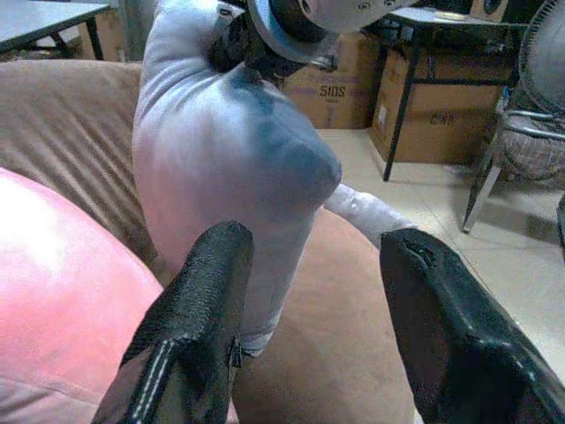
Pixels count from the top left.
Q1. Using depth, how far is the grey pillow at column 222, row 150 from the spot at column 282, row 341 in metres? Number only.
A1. 0.370

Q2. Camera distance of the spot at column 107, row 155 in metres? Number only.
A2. 0.599

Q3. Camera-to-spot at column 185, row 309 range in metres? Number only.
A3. 0.062

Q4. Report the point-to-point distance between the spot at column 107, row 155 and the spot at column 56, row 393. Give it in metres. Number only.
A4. 0.496

